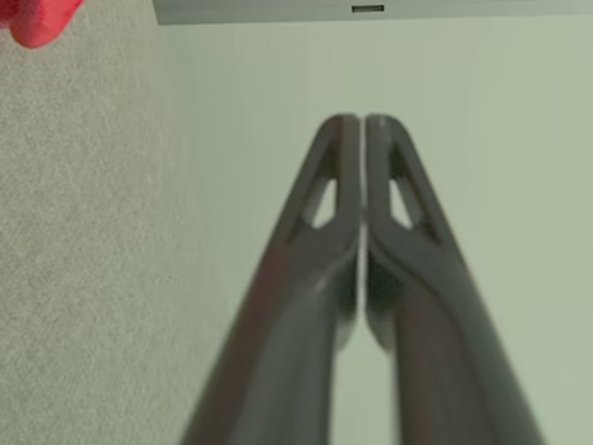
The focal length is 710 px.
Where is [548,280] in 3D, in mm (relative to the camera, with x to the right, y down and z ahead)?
(356, 78, 992)

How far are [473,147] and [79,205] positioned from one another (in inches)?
24.29

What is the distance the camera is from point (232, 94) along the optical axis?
2.692 ft

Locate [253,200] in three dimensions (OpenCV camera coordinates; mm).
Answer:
(-51, -32, 927)

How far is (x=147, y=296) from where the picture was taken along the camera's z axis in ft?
1.318

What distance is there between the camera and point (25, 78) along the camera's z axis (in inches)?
10.66

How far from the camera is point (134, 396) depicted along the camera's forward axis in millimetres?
387

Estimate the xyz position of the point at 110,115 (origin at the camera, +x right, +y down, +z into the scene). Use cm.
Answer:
(-8.9, -5.3, 34.8)

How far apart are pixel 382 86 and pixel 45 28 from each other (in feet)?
1.983

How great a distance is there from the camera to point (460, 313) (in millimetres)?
72

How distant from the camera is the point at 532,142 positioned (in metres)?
0.835

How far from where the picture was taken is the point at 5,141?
0.854 ft

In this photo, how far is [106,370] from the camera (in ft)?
1.150

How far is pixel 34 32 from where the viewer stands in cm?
22.5
